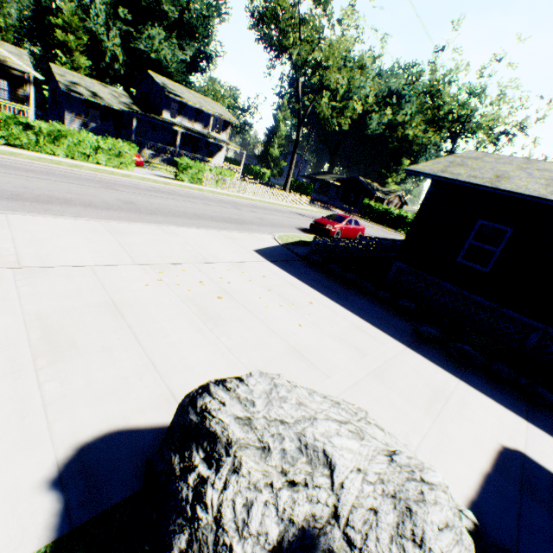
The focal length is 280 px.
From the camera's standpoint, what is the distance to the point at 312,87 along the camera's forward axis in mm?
76438

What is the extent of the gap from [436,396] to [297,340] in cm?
289

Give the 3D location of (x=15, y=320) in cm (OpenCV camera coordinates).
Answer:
(-385, 64, 408)

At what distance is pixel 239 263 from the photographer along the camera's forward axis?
9133 millimetres

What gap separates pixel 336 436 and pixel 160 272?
5842 millimetres

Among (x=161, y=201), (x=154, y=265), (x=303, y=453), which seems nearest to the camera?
(x=303, y=453)

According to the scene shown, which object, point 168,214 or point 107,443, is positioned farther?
point 168,214

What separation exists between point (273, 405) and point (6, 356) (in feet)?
11.6

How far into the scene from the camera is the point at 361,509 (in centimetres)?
192

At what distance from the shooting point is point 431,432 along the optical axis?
174 inches

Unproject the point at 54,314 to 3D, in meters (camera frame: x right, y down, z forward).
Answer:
(-3.55, 0.61, 4.41)

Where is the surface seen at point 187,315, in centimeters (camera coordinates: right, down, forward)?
(-175, 78, 546)

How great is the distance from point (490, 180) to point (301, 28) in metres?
27.1

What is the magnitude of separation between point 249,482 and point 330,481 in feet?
1.94

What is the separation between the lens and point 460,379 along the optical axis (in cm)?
625

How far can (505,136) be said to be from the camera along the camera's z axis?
45.8m

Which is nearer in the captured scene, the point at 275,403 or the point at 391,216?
the point at 275,403

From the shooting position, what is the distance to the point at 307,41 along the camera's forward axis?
26.1 meters

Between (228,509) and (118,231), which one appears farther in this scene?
(118,231)

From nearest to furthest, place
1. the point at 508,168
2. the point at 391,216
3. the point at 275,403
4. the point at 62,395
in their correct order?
the point at 275,403, the point at 62,395, the point at 508,168, the point at 391,216

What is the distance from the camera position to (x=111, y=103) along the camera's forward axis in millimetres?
30953

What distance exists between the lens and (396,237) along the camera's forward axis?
33.5 metres

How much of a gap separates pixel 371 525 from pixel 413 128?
80632 mm
